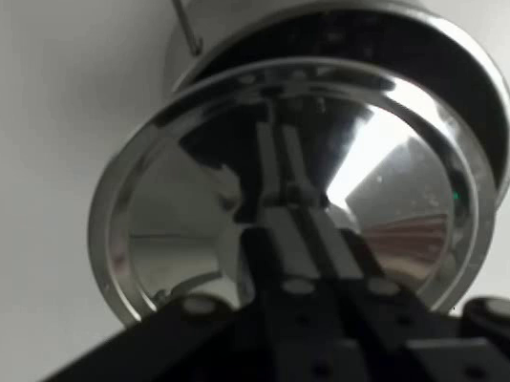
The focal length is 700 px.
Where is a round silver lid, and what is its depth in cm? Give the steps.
Position in the image: (294, 131)
Edge pixels: (94, 195), (492, 178)
Span in pixels = √((492 - 94)² + (195 - 178)²) = 398 px
Physical span ≈ 10.2 cm
Depth = focal length · physical span / span in pixels = 700 · 10.2 / 398 = 17.9 cm
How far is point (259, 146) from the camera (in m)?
0.18
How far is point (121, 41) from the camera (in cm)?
24.8
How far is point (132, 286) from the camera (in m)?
0.20
